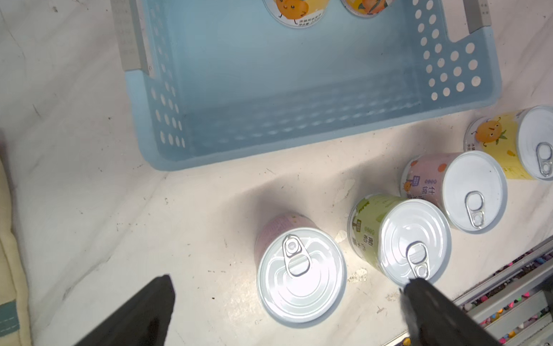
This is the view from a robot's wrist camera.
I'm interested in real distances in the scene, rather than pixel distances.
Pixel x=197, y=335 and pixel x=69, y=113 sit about 9 inches from each other.
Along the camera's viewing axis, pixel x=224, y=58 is 10 inches out.
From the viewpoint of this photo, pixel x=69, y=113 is 9 inches away.
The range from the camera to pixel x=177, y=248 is 10 inches.
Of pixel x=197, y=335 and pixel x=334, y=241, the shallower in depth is pixel x=334, y=241.
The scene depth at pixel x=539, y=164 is 9 inches.
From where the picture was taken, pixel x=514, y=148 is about 9 inches away.
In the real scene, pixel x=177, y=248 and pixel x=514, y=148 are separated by 14 inches, point to point.
